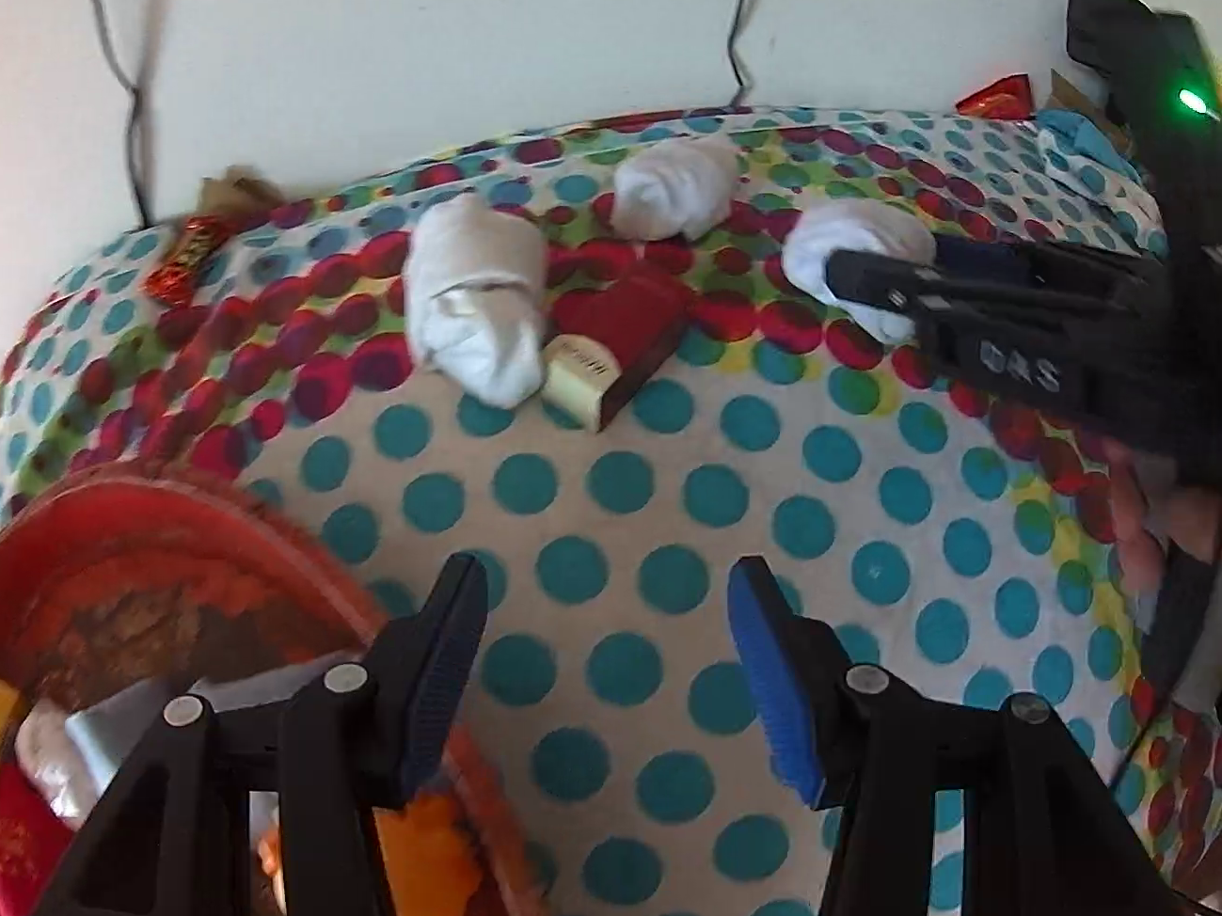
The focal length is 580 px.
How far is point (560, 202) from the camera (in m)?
0.279
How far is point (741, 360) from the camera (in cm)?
22.8
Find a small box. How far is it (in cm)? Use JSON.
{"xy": [632, 324], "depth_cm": 20.2}
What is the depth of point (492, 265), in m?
0.195
